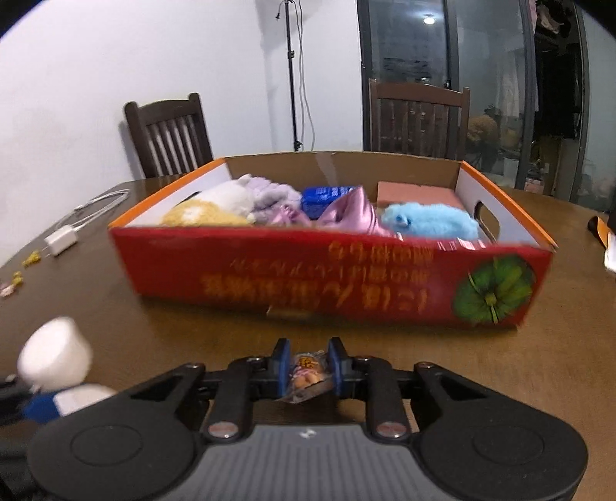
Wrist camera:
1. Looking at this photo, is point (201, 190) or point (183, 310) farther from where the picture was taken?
Point (201, 190).
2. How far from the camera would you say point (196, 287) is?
Around 0.202 m.
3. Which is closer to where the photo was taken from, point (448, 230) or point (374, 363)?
Point (374, 363).
